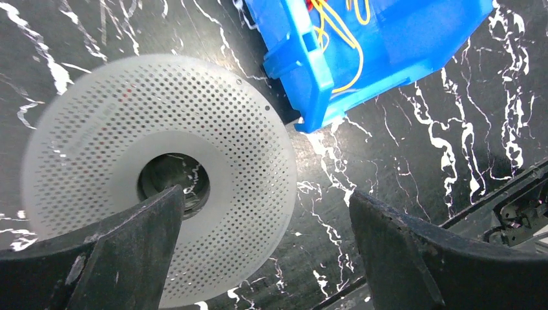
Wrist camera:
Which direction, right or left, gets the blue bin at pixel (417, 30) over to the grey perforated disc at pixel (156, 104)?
left
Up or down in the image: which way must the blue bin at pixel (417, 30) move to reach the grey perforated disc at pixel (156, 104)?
down
